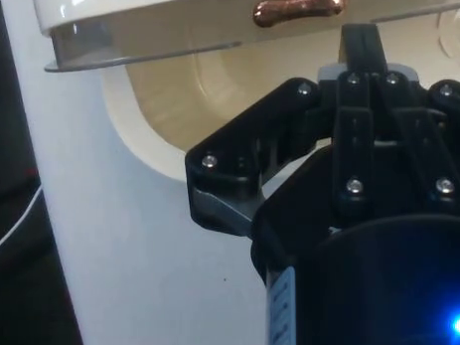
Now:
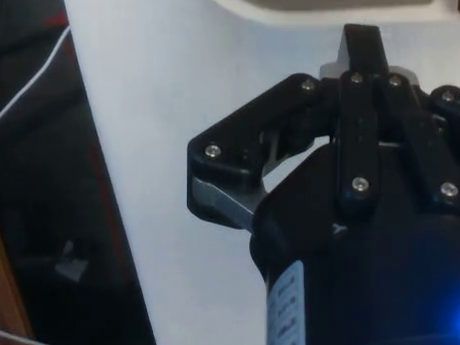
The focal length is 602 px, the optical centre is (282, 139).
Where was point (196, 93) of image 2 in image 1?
[148, 236]
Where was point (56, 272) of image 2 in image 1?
out of view
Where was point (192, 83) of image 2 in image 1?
[144, 227]
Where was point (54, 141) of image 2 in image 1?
[30, 288]
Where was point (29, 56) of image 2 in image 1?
[9, 208]
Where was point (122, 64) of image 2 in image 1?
[86, 215]
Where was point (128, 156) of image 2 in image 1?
[91, 295]
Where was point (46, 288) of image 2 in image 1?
out of view
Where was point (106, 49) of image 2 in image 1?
[73, 204]
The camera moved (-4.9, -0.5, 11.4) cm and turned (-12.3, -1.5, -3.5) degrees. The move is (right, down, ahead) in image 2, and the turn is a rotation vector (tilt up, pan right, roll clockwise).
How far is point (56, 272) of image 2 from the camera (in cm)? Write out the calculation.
In image 1: out of view, so can't triangulate
Depth: about 163.8 cm
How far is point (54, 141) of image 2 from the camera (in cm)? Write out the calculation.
In image 1: (30, 288)
Lens distortion: small
Without the rotation = (30, 288) rotated by (12.3, 1.5, 3.5) degrees = (50, 141)
Parallax in x = 50 - 54 = -4 px, too small to triangulate
Depth: about 146.1 cm
